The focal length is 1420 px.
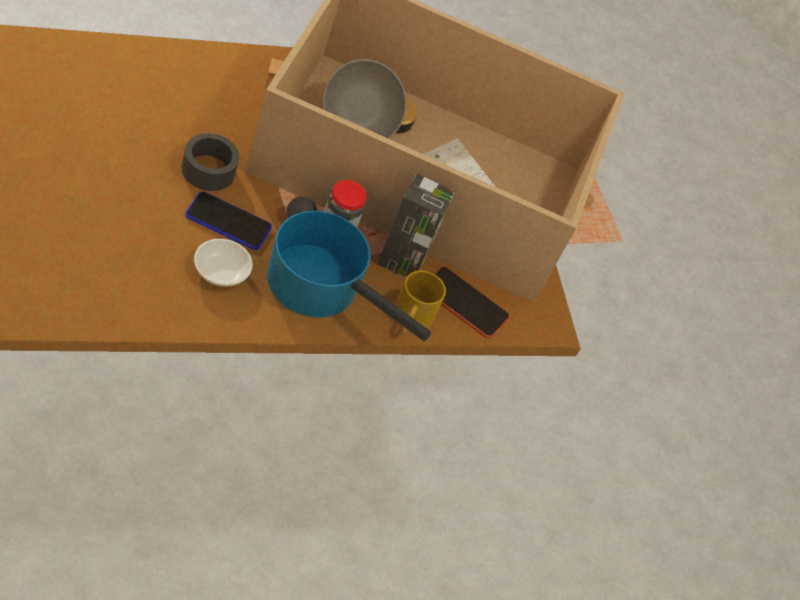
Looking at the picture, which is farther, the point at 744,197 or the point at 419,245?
the point at 744,197

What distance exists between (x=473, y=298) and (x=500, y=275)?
71mm

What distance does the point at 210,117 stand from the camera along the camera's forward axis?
273.9 centimetres

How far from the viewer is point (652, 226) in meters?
4.216

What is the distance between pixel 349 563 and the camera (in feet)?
10.736

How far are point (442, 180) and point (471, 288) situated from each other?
230 millimetres

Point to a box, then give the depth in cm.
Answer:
(415, 226), 251.8 cm

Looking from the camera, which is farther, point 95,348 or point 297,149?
point 297,149

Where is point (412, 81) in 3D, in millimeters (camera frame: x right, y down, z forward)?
(26, -447, 2898)

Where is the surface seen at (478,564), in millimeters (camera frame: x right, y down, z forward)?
(186, 627, 3360)

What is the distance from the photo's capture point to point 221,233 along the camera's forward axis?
2.565 meters

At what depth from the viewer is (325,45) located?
9.493ft

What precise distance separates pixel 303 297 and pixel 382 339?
0.541 ft

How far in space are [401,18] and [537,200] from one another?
0.449 metres

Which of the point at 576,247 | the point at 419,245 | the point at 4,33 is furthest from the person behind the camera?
the point at 576,247

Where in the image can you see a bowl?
(223,262)

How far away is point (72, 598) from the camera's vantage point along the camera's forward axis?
3.046 metres

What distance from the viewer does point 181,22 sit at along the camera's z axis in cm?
421.7

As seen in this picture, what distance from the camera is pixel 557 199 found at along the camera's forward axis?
9.343 ft
